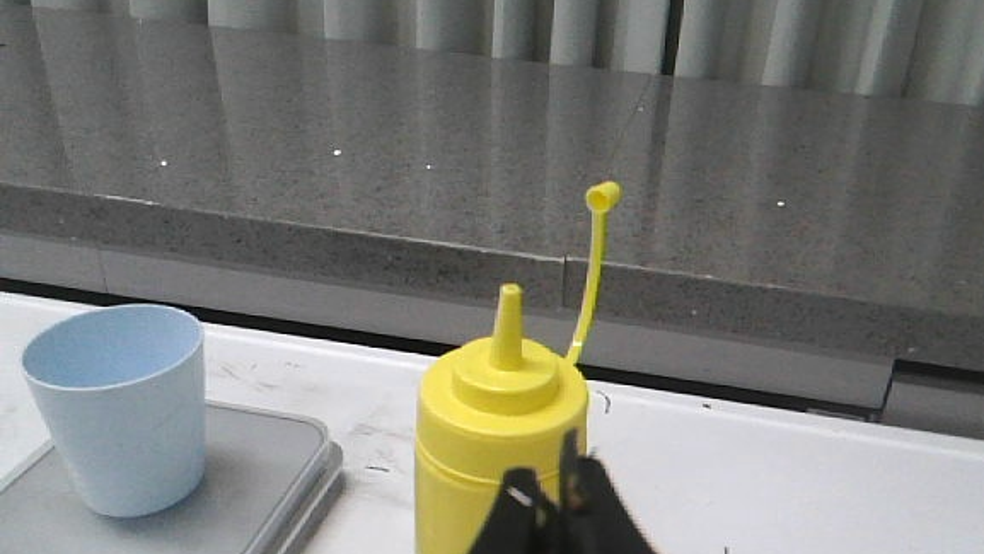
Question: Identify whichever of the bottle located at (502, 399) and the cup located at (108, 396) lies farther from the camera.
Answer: My answer is the cup.

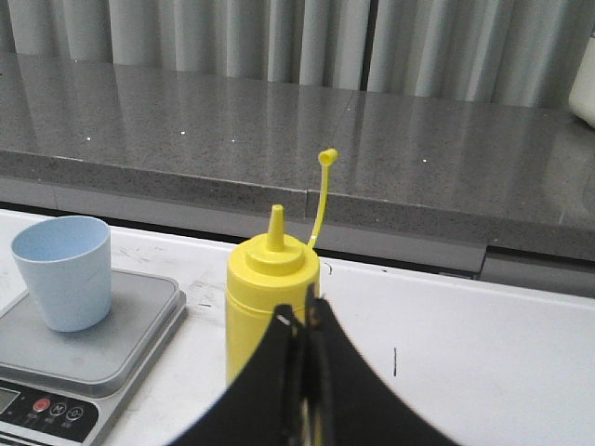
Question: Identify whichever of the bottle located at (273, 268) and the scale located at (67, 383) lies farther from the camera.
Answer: My answer is the scale.

